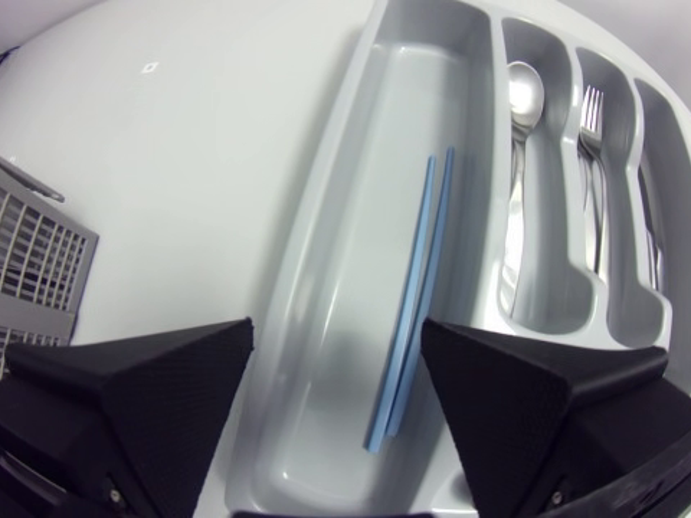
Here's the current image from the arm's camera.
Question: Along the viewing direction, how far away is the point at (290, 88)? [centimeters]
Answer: Close to 22.4 centimeters.

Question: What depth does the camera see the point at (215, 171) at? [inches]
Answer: The point at (215, 171) sits about 8.1 inches away.

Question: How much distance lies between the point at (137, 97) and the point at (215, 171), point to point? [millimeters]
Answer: Estimated: 145 millimeters.

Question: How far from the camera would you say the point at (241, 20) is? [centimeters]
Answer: Depth: 26.0 centimeters.

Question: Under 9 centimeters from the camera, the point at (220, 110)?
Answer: No

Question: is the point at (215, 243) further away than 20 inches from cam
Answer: No

